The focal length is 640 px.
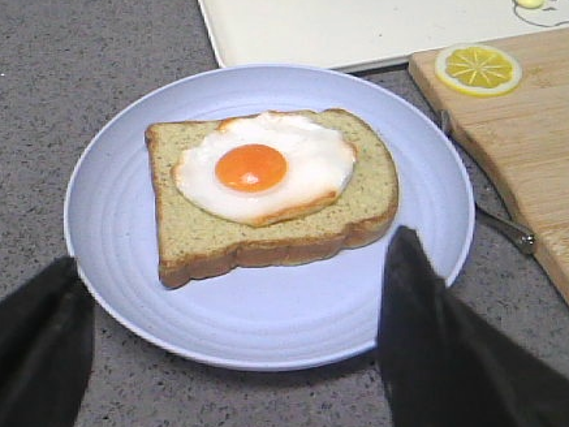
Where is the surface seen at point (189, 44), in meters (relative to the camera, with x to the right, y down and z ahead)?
(-0.077, -0.137, 0.508)

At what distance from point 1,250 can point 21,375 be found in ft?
1.022

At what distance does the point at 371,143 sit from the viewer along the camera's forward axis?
392 millimetres

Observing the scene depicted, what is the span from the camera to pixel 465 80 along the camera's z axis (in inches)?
17.35

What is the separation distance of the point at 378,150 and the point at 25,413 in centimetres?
32.3

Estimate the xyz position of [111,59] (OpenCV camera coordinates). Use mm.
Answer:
(-138, -123, 495)

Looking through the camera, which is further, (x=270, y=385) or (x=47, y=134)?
(x=47, y=134)

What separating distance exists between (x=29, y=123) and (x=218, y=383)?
0.244 meters

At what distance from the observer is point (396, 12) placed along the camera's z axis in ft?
1.751

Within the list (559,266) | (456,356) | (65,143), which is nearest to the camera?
(456,356)

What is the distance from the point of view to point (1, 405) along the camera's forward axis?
80 mm

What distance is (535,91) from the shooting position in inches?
17.17

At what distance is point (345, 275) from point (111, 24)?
12.55 inches

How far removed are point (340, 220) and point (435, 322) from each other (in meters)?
0.257

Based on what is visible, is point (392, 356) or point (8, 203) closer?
point (392, 356)

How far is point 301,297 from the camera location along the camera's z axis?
34.7 cm

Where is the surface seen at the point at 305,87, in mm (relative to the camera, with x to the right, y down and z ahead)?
(14, -86, 434)

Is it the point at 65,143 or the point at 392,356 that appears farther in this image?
the point at 65,143

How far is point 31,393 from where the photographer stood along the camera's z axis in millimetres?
87

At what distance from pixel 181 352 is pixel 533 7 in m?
0.414

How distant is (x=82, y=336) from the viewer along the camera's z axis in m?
0.106

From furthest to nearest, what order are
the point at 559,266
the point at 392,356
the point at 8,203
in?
1. the point at 8,203
2. the point at 559,266
3. the point at 392,356

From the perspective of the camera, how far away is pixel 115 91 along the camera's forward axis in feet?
1.534
